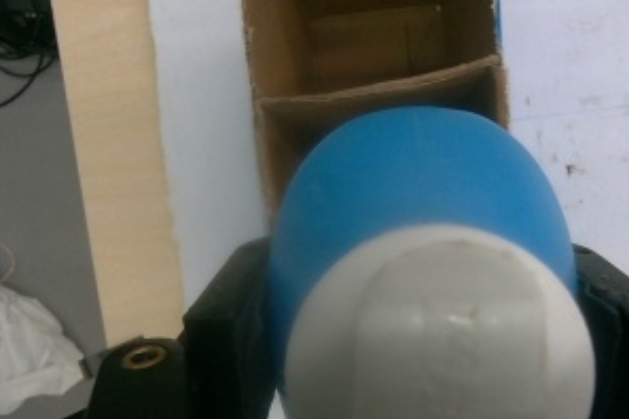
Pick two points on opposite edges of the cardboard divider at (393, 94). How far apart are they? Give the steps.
Real size ≈ 9.6 cm
Edges: (256, 108), (505, 83)
Size in the image = sqrt((505 - 256)^2 + (108 - 83)^2) = 250 px
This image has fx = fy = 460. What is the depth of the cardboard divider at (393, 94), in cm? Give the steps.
Distance = focal length * real size / size in the image = 460 * 9.6 / 250 = 17.7 cm
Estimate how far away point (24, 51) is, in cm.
102.9
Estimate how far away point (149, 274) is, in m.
0.38
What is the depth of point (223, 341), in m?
0.07
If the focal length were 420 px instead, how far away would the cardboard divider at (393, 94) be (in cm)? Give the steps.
Distance = focal length * real size / size in the image = 420 * 9.6 / 250 = 16.1 cm
